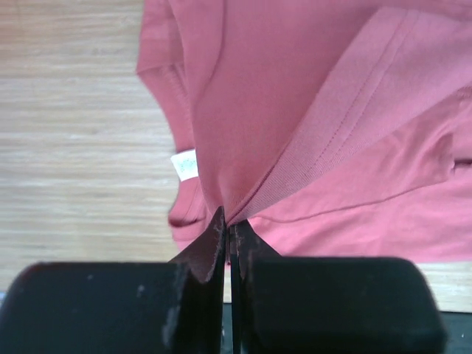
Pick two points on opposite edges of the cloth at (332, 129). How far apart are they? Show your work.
Actual size ≈ 24.6 cm
Endpoints: (171, 129), (453, 129)
Size in the image = 453 - 171 = 282 px
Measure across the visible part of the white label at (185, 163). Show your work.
Actual size ≈ 2.6 cm
Endpoints: (182, 152), (190, 178)
Size in the image = sqrt((190 - 182)^2 + (178 - 152)^2) = 27 px
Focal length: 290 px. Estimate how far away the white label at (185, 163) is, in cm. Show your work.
Depth = focal length * actual size / size in the image = 290 * 2.6 / 27 = 27.9 cm
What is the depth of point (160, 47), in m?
0.232
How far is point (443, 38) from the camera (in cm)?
19.1
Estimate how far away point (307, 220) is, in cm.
29.7
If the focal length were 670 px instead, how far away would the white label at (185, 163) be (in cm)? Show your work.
Depth = focal length * actual size / size in the image = 670 * 2.6 / 27 = 64.5 cm
